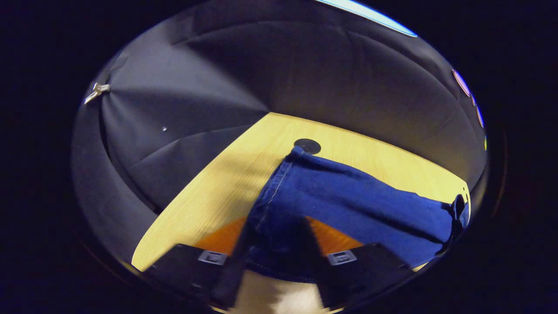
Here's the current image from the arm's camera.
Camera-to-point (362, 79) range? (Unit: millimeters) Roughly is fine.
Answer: 199
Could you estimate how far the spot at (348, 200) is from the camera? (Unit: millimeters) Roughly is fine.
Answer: 164
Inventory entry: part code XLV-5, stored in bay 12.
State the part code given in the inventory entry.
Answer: The part code is XLV-5.
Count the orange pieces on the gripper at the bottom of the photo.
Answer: There are two orange pieces on the gripper.
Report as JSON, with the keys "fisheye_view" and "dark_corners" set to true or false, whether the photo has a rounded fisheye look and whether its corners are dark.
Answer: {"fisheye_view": true, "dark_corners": true}
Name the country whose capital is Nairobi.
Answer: Kenya
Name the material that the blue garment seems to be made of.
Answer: Denim
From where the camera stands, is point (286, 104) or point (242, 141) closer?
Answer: point (242, 141)
